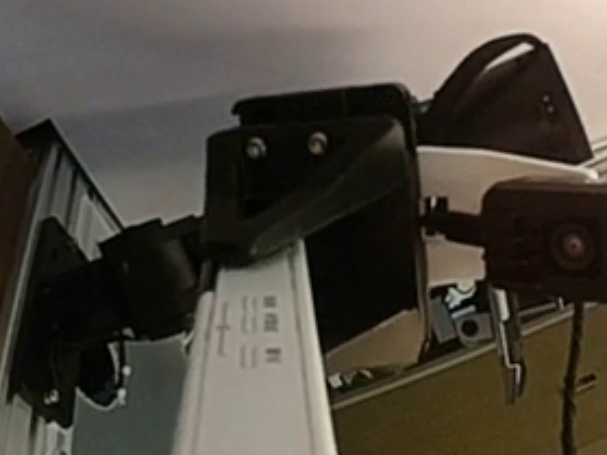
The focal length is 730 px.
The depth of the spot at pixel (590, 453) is 2608 millimeters.
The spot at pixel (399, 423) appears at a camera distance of 2915 millimeters.
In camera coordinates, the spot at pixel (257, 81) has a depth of 713 millimeters.
